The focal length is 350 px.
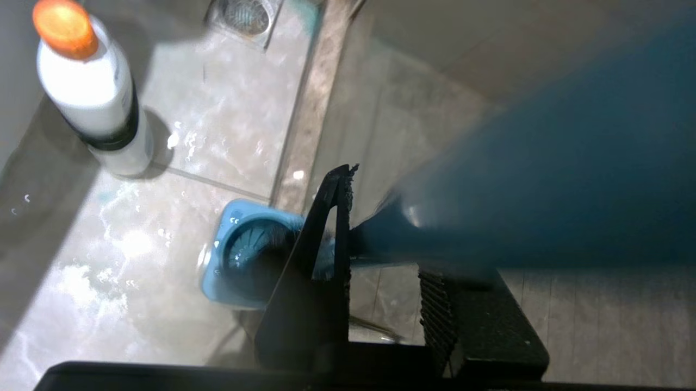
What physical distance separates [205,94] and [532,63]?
0.544 m

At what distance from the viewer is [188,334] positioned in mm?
455

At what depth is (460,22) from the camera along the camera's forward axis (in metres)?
0.550

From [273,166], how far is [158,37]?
0.251m

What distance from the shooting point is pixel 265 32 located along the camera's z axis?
570mm

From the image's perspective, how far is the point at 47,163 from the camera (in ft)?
1.401

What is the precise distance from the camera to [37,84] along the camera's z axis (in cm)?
42.4

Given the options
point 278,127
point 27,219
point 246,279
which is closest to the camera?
point 246,279

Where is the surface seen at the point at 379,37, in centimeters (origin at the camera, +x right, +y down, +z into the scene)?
(5.2, -27.5, 61.1)

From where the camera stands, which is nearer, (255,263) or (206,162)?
(255,263)

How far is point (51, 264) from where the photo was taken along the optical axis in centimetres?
40.9

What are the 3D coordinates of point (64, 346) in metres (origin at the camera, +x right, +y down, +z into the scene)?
(-0.333, 0.179, 0.400)

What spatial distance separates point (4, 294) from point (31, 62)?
0.267 meters

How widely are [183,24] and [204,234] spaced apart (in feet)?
1.049

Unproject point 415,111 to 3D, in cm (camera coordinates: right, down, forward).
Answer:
(12.1, -15.2, 64.4)

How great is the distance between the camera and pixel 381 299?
0.557 metres

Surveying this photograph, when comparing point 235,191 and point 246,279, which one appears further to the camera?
point 235,191

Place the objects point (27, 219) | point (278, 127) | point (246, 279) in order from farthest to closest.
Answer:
1. point (278, 127)
2. point (27, 219)
3. point (246, 279)

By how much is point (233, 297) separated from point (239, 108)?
0.313 m

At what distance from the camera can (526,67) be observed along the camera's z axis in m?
0.613

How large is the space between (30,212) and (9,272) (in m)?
0.071

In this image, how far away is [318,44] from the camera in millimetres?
552
